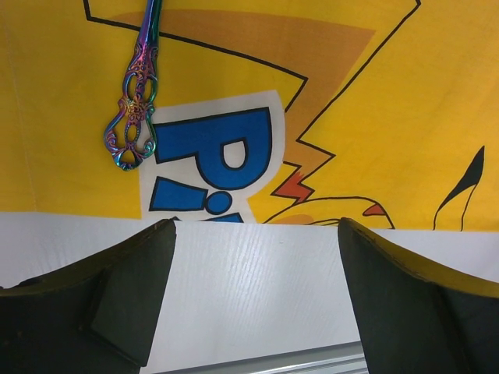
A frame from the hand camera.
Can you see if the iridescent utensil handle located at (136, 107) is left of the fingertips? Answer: yep
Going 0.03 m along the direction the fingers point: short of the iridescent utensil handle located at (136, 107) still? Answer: yep
